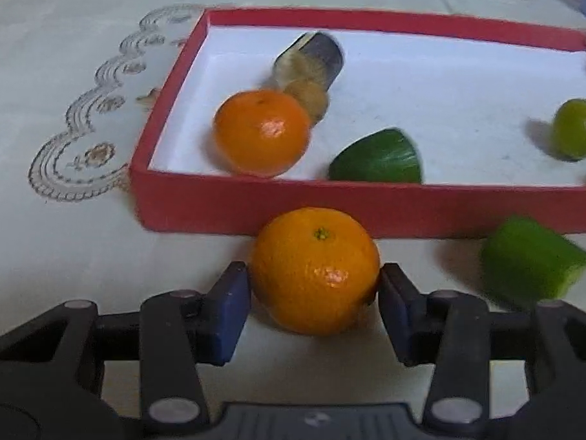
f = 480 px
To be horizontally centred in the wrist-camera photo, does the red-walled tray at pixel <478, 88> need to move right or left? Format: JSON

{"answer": "left"}

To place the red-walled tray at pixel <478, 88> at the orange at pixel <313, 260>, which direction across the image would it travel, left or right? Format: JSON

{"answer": "left"}

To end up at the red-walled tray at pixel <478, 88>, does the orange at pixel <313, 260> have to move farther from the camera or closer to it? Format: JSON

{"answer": "farther"}

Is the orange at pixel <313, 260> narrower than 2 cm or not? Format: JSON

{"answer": false}

